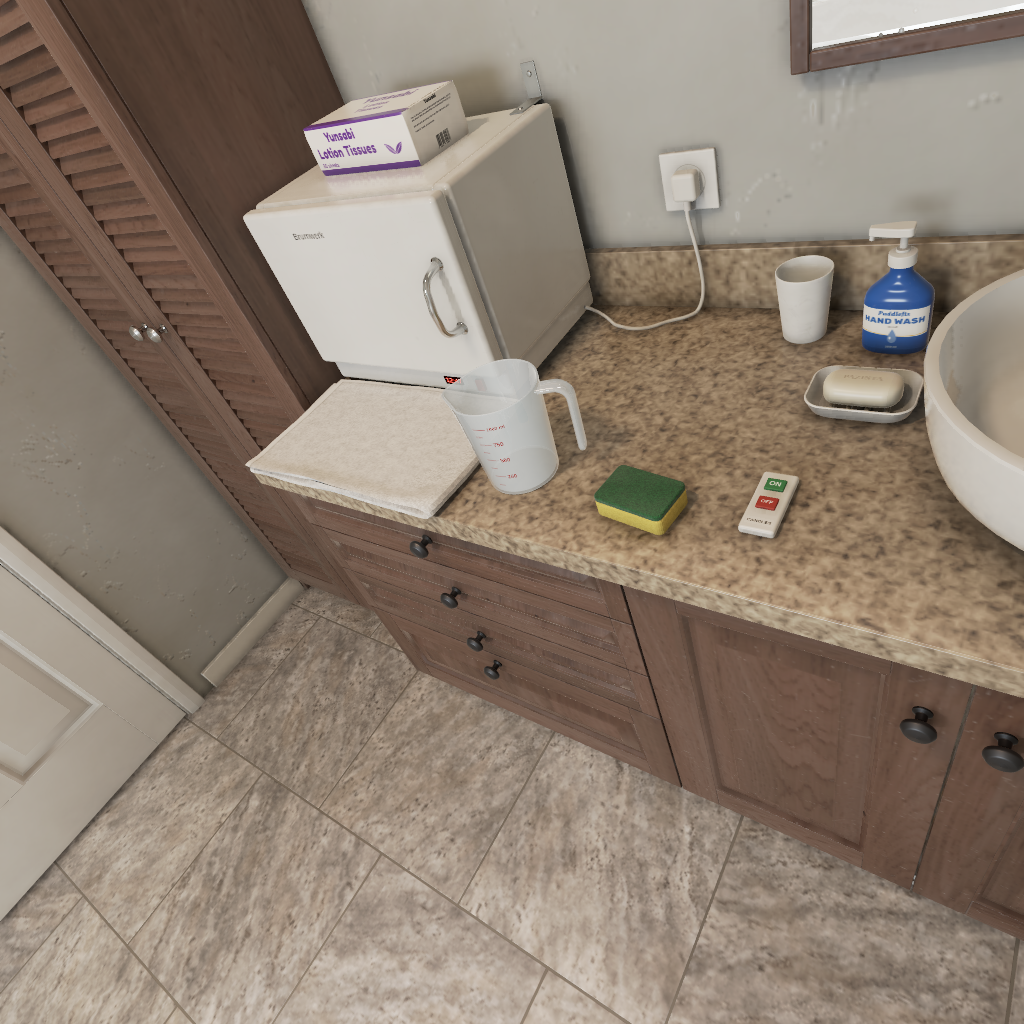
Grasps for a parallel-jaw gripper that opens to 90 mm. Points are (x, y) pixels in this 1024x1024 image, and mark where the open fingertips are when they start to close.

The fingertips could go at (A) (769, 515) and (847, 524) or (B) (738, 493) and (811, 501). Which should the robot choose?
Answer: B

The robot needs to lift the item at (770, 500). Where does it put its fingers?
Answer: [[742, 501], [797, 511]]

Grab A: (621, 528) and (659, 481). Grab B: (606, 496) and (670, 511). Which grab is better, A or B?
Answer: A

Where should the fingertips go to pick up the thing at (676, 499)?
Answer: [[625, 528], [693, 498]]

